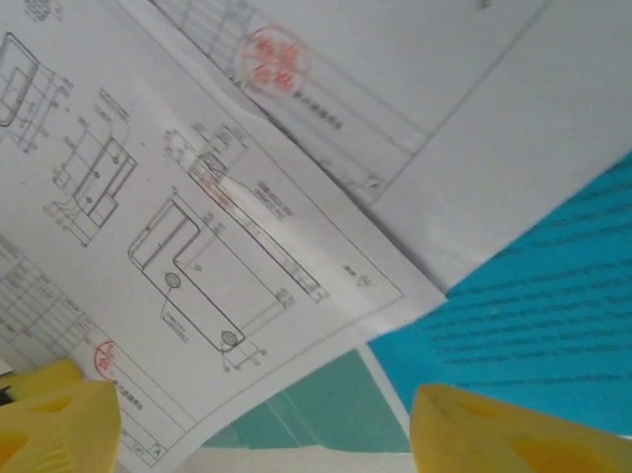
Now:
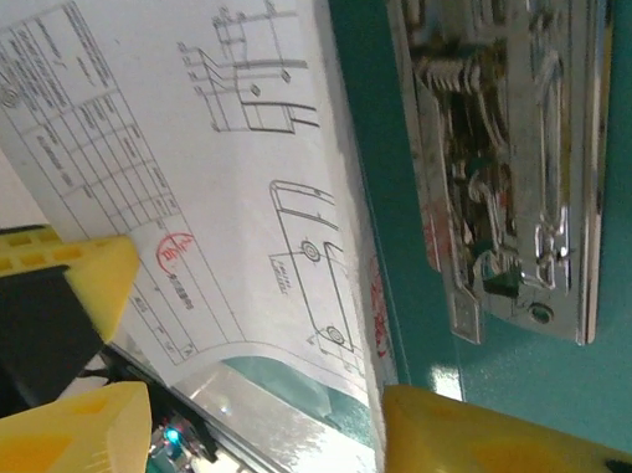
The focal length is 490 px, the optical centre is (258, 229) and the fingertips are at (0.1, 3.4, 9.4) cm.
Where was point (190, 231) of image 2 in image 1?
[109, 337]
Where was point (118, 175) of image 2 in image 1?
[46, 314]
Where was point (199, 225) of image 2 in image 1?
[111, 328]
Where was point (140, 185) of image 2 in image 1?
[62, 316]
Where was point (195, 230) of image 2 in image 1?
[111, 334]
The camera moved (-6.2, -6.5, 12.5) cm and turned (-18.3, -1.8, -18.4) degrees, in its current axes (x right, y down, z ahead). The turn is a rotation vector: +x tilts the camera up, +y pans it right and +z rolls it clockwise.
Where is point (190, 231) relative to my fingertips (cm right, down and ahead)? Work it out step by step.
Match in image 1: (109, 337)
Lens distortion: small
With the camera's turn undone = (109, 337) rotated by (18.3, 1.8, 18.4) degrees = (125, 132)
Disparity in y = 132 - 231 = -99 px
Pixels from centre = 132 - 229 = -97 px
Depth = (focal length * move down - pixels from centre * move ahead) / disparity = (490 * (-6.5) - (-97) * 12.5) / (-99) = (-3185 - (-1212.5)) / (-99) = -1972.5 / (-99) = 19.9 cm
Right of the camera = (x - centre x) * depth / focal length = (190 - 258) * 19.9 / 490 = -2.8 cm
Down from the camera = (y - centre y) * depth / focal length = (231 - 229) * 19.9 / 490 = 0.1 cm
Offset = (right, down, depth) - fingertips = (-2.8, 0.1, 19.9) - (0.1, 3.4, 9.4) = (-2.9, -3.3, 10.5) cm
Between the fingers? no
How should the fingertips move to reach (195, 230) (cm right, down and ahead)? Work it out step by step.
Match in image 1: (111, 334)
Lens distortion: small
With the camera's turn undone = (111, 334) rotated by (18.3, 1.8, 18.4) degrees = (127, 129)
Disparity in y = 129 - 230 = -101 px
Pixels from centre = 129 - 229 = -100 px
Depth = (focal length * move down - pixels from centre * move ahead) / disparity = (490 * (-6.5) - (-100) * 12.5) / (-101) = (-3185 - (-1250)) / (-101) = -1935 / (-101) = 19.2 cm
Right of the camera = (x - centre x) * depth / focal length = (195 - 258) * 19.2 / 490 = -2.5 cm
Down from the camera = (y - centre y) * depth / focal length = (230 - 229) * 19.2 / 490 = 0.0 cm
Offset = (right, down, depth) - fingertips = (-2.5, 0.0, 19.2) - (0.1, 3.4, 9.4) = (-2.6, -3.4, 9.8) cm
Between the fingers? no
